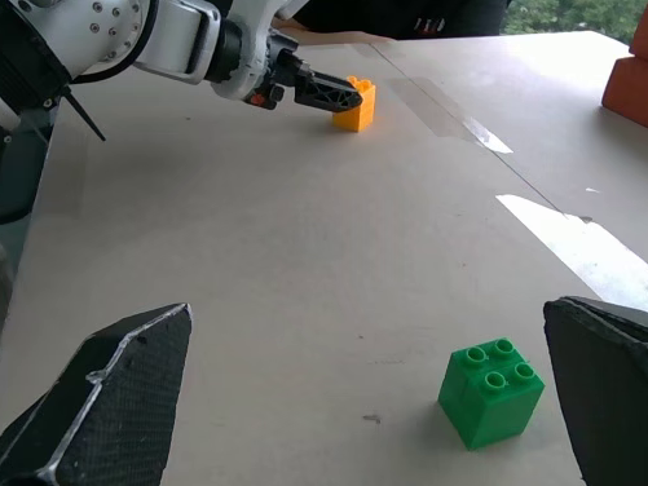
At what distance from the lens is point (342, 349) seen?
278mm

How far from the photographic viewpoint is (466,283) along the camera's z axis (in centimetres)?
32.6

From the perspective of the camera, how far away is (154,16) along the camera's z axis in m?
0.33

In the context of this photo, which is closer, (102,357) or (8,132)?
(102,357)

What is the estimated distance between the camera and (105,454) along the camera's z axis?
0.07 meters

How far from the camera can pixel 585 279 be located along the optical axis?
0.34m

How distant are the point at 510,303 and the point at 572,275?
0.06 m

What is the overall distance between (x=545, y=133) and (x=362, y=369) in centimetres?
36.3

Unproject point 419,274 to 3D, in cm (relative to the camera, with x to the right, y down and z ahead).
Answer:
(6.2, 2.1, 33.1)

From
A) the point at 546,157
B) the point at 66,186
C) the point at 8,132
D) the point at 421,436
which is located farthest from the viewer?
the point at 546,157

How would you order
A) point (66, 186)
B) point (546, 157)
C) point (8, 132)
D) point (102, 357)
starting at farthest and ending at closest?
point (546, 157) → point (66, 186) → point (8, 132) → point (102, 357)

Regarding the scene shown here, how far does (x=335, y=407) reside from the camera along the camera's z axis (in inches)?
9.80

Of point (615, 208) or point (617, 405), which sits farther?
point (615, 208)

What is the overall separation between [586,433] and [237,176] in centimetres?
36.7

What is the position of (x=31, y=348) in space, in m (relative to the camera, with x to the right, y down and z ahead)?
(-0.155, 0.056, 0.267)

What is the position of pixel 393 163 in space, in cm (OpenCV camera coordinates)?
(6.1, -7.0, 44.9)

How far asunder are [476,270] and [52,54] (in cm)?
29.6

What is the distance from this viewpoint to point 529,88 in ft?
2.00

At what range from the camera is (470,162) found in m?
0.46

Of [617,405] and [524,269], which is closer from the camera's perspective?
[617,405]

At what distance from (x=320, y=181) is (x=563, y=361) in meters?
0.34

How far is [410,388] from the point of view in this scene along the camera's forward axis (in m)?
0.26

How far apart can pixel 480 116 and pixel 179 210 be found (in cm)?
33.2
